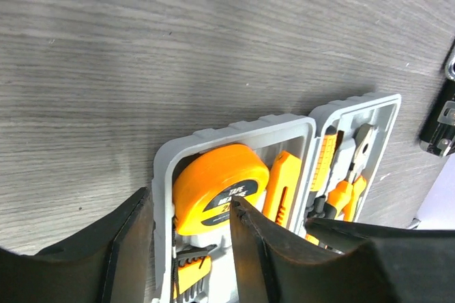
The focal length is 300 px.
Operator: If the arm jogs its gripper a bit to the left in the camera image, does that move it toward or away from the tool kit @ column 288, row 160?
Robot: Away from
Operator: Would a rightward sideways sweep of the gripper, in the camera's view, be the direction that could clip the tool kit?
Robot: Yes
